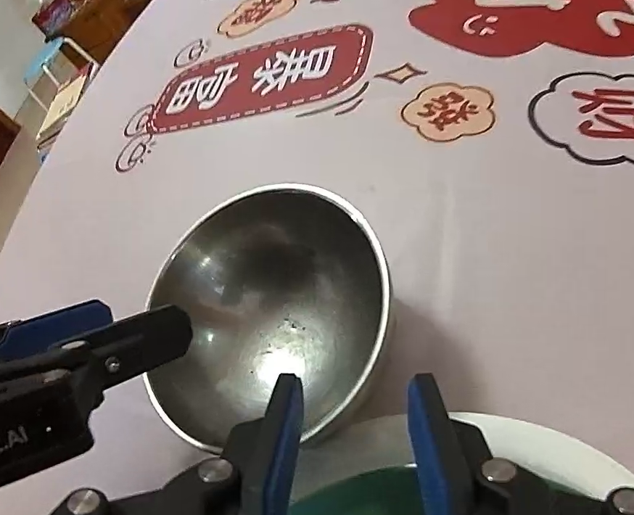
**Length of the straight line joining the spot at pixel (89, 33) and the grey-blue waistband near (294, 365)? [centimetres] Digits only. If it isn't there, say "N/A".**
N/A

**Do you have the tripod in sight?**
no

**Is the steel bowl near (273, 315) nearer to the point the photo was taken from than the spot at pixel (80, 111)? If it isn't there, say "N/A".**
yes

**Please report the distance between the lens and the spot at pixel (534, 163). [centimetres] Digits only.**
20.7

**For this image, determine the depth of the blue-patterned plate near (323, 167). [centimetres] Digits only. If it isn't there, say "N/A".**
N/A

